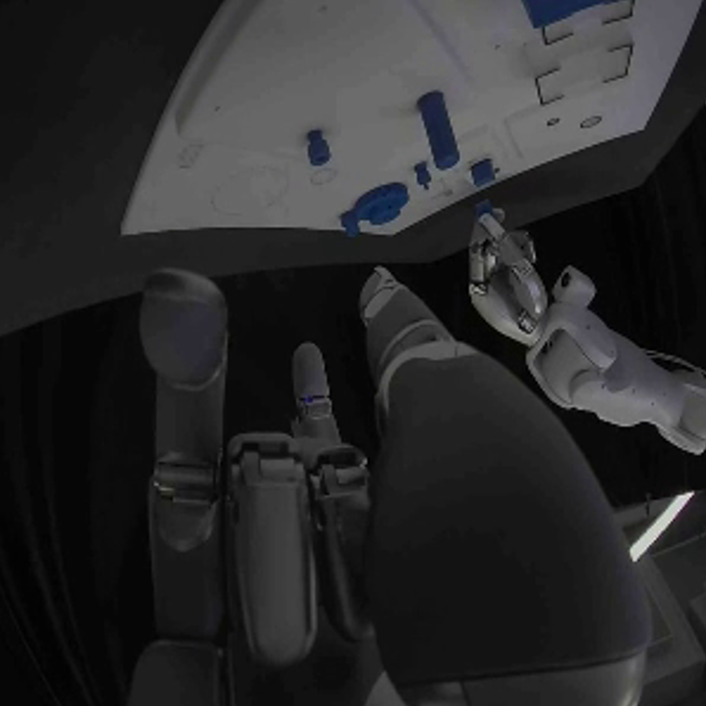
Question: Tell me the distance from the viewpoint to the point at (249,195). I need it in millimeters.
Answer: 250 mm.

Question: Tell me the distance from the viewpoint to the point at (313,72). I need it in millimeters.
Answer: 134 mm.

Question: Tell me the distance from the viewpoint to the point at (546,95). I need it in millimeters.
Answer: 167 mm.

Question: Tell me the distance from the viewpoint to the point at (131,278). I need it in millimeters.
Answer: 288 mm.

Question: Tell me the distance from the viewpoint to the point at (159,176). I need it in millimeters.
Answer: 175 mm.

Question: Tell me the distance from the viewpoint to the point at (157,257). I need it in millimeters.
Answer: 276 mm.

